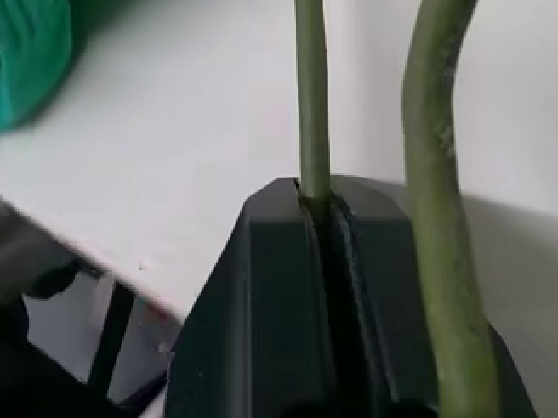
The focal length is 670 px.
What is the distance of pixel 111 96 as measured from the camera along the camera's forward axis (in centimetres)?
12.6

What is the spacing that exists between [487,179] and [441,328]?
0.04 m

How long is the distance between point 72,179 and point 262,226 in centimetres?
7.0

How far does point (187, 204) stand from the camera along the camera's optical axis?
11.8 cm

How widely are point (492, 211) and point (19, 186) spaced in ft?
0.32

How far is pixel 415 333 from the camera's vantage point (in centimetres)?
6.4

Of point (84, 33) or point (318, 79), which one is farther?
point (84, 33)

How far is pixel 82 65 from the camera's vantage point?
0.13m

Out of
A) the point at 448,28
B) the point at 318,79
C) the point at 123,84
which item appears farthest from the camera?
the point at 123,84

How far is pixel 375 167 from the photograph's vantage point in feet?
0.32

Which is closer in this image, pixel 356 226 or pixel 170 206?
pixel 356 226

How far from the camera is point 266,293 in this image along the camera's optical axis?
67mm

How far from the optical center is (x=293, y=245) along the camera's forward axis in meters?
0.07

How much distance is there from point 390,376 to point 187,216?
63 millimetres

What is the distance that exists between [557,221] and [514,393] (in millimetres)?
31

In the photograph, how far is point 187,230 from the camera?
0.12 meters

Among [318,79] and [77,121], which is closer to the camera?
[318,79]

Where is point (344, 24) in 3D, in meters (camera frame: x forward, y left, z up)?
(0.098, -0.010, 0.028)

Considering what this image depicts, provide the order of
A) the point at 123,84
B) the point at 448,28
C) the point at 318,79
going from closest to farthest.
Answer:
the point at 448,28
the point at 318,79
the point at 123,84

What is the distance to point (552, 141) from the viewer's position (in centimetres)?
8.7

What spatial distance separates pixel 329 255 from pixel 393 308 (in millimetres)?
15

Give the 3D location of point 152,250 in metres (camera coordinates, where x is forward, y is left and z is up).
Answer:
(0.122, 0.023, -0.007)

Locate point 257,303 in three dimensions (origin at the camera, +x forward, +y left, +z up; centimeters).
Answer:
(6.6, 0.2, -0.9)
